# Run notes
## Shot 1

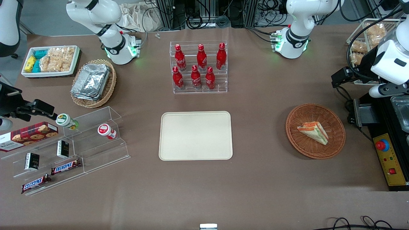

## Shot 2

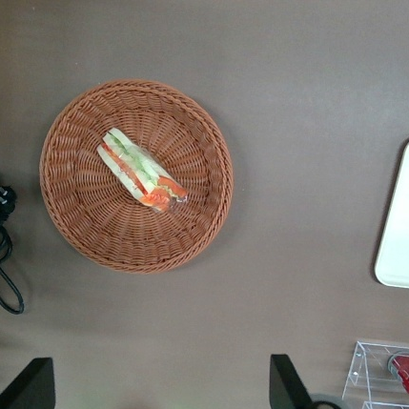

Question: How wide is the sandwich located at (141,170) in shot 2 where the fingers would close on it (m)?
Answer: Close to 0.053 m.

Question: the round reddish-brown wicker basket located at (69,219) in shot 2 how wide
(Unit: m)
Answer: Somewhere near 0.289 m.

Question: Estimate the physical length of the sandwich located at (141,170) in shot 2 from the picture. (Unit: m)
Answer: 0.144 m.

